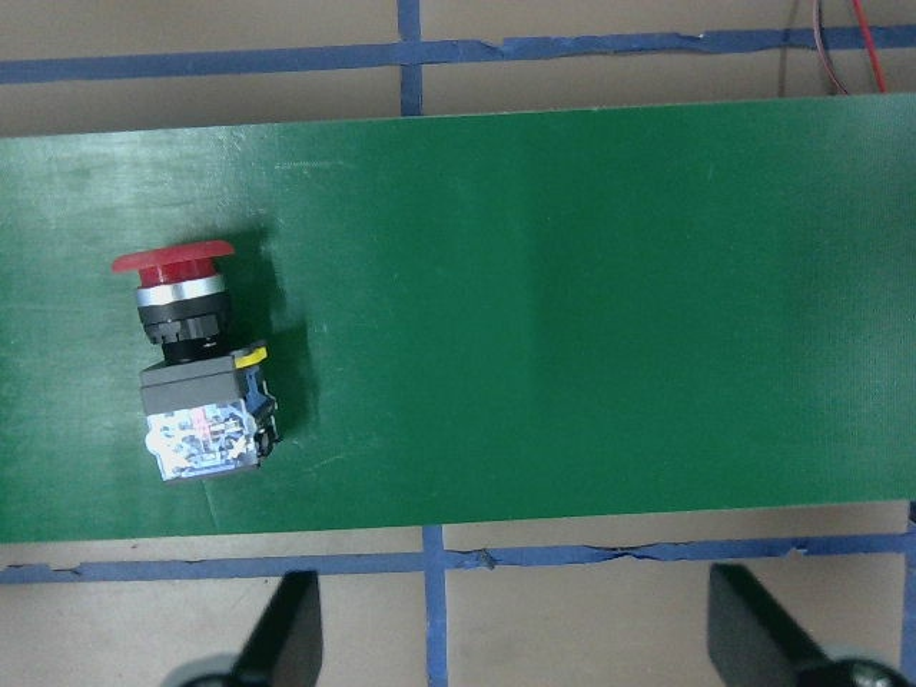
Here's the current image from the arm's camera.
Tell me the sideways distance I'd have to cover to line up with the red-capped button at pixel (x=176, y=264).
Looks like 4.3 in left.
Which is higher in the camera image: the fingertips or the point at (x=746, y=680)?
The fingertips are higher in the camera image.
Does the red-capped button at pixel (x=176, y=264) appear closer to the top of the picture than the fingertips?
Yes.
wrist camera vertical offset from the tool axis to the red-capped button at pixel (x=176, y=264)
Move 3.0 in up.
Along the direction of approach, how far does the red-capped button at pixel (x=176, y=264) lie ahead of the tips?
Close to 2.9 in.
